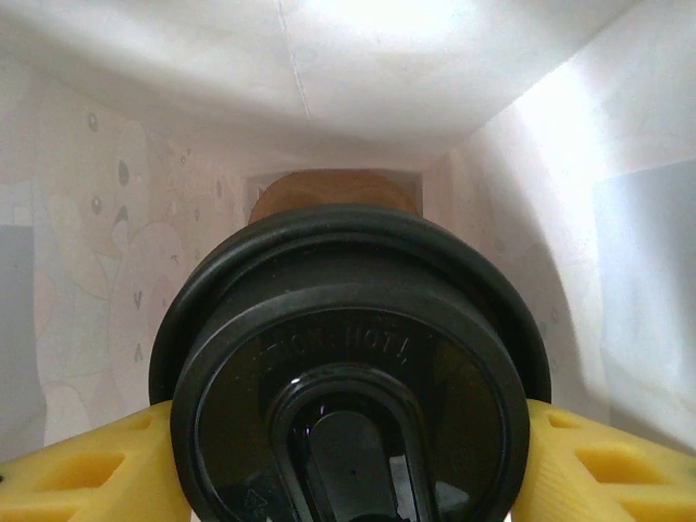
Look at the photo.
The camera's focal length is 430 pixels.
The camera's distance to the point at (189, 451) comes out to 8.0 cm.
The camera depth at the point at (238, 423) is 7.9 cm.
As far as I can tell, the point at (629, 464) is 7.1 cm from the camera.
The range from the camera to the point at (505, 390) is 7.6 cm.
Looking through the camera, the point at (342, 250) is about 8.5 cm away.
